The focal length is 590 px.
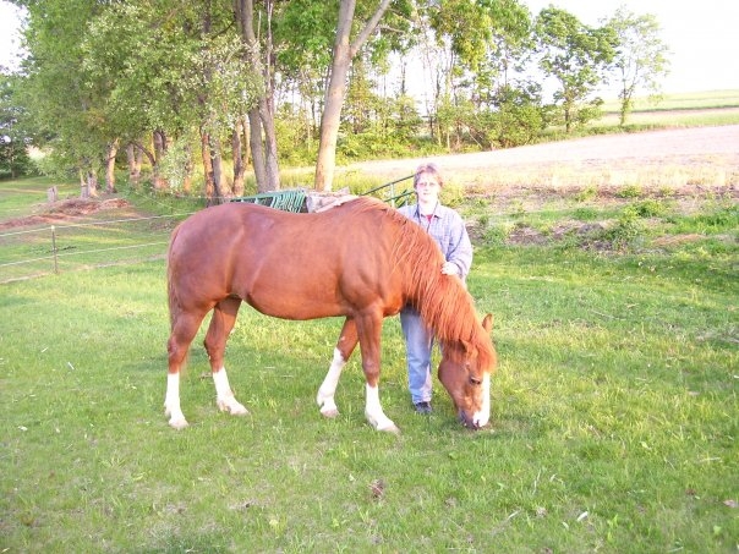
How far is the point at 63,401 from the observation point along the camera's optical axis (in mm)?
5590

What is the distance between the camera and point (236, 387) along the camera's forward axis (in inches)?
231

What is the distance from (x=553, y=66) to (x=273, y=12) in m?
35.7

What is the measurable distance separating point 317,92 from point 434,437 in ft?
130

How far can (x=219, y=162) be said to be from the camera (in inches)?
747

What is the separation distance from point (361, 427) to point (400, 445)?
0.48 meters

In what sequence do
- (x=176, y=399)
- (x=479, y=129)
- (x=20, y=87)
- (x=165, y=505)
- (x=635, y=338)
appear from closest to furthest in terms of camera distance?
(x=165, y=505)
(x=176, y=399)
(x=635, y=338)
(x=20, y=87)
(x=479, y=129)

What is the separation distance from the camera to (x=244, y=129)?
25.2m

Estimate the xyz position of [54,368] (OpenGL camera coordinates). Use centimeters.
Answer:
(-356, -104, -663)

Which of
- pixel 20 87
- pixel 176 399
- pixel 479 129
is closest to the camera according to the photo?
pixel 176 399

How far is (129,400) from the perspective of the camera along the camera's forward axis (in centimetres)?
562

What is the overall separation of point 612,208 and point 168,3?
40.2ft

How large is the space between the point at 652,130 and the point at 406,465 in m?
43.2

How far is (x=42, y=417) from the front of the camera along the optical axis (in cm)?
524

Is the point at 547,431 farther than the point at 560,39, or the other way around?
the point at 560,39

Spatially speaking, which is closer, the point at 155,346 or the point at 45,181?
the point at 155,346

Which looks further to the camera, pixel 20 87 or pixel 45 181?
pixel 45 181

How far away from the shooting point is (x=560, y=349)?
621 cm

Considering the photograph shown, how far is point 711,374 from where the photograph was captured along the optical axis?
17.2ft

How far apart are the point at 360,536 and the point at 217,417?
2.27 meters

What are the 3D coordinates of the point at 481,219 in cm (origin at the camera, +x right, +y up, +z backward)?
(247, 127, -1295)

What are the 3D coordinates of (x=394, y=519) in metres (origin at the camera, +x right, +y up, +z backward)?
(0.15, -1.42, -3.44)

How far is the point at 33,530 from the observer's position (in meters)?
3.51
